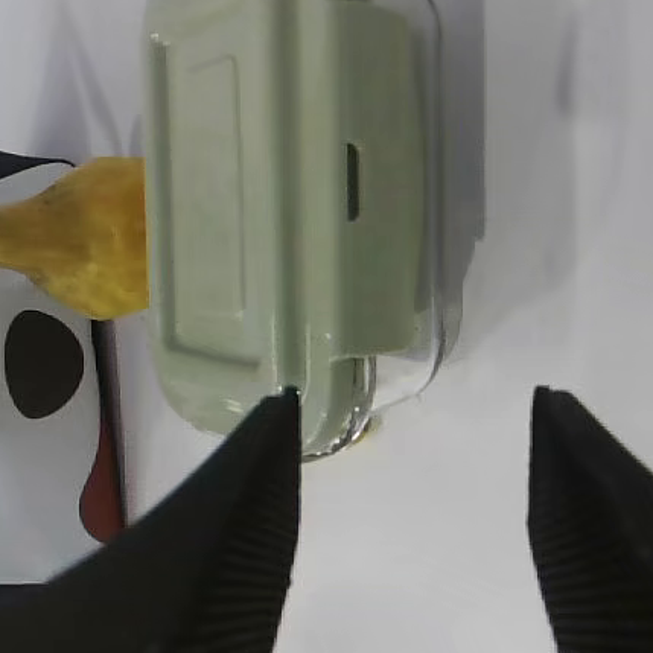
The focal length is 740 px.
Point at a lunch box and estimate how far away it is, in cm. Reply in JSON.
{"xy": [285, 189], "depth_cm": 18.4}
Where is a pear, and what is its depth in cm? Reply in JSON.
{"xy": [72, 241], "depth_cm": 30.3}
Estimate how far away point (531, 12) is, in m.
0.20
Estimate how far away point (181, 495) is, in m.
0.09
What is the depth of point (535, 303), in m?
0.21
